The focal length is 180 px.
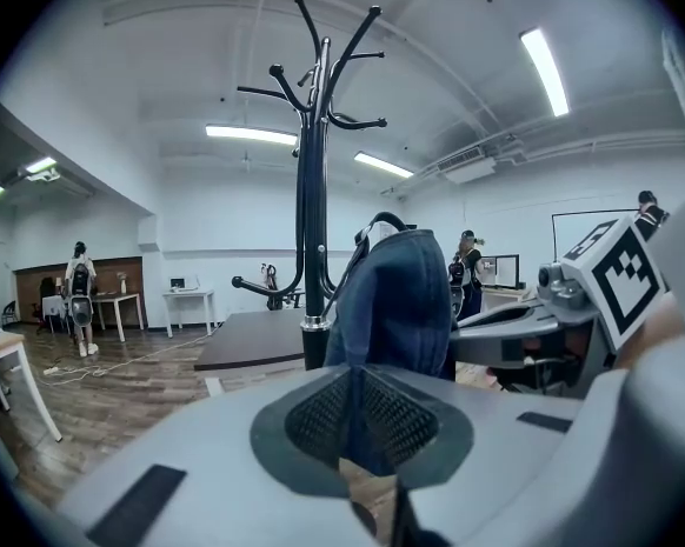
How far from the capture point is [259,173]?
10.726 feet

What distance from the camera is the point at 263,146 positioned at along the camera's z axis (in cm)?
265.7

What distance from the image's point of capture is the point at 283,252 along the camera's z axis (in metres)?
3.650

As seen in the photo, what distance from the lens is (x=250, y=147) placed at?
261.9 centimetres

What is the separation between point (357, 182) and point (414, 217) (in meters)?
1.679

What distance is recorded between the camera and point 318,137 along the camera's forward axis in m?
0.265

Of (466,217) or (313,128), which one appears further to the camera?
(466,217)

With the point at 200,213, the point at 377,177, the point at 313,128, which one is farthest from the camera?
the point at 377,177

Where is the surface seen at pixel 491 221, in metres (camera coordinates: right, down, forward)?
(2.735, -0.971, 2.587)

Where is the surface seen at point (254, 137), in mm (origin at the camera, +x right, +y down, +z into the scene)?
(-1226, -1873, 1958)

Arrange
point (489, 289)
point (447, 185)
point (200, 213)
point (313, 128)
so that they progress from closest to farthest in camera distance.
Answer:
point (313, 128) → point (489, 289) → point (200, 213) → point (447, 185)

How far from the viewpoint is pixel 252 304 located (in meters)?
3.425

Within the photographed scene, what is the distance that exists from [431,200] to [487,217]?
1.411 m

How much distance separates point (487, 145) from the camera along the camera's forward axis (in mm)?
2019

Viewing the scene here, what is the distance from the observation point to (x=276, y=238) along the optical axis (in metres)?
3.546

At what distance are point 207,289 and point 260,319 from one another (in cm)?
272.0

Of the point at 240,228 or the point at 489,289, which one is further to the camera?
the point at 240,228

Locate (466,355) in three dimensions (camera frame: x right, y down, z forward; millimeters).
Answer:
(108, 73, 126)

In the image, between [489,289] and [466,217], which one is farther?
[466,217]

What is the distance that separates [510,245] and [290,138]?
390.1cm

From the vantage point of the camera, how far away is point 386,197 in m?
4.338

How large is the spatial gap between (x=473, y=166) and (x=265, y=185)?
12.999 ft

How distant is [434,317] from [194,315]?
4.085 metres
